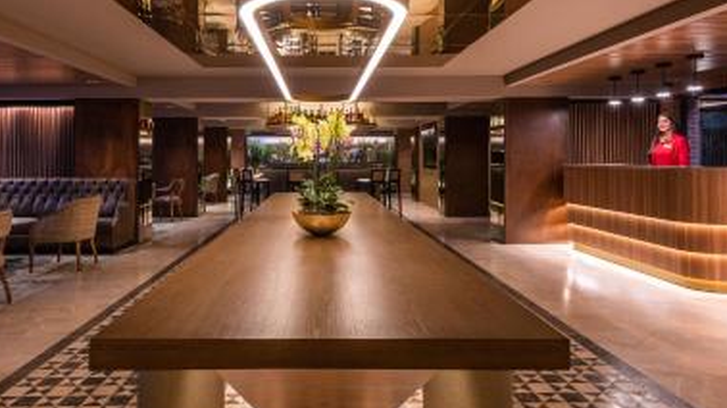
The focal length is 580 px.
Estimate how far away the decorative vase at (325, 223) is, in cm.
335.4
